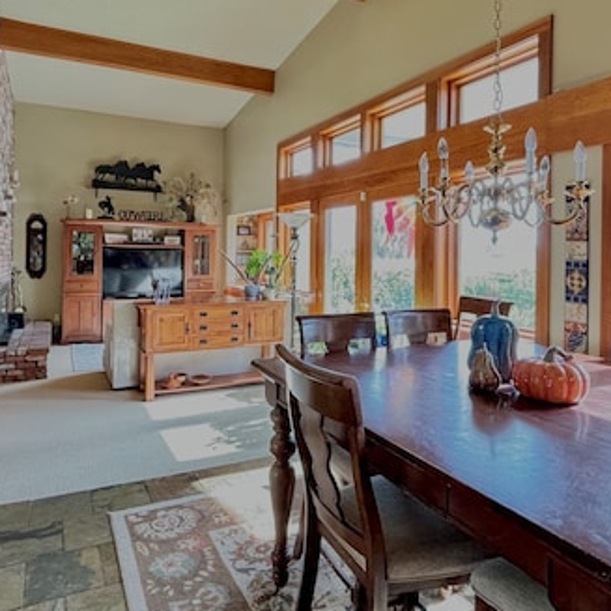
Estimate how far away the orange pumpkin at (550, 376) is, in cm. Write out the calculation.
Opposite edges: (511, 379), (590, 379)
True size ≈ 28.9 cm
Size in pixels = 590 - 511 = 79 px
Focal length ≈ 490 px
Distance = focal length · true size / size in pixels = 490 · 28.9 / 79 = 179.3 cm
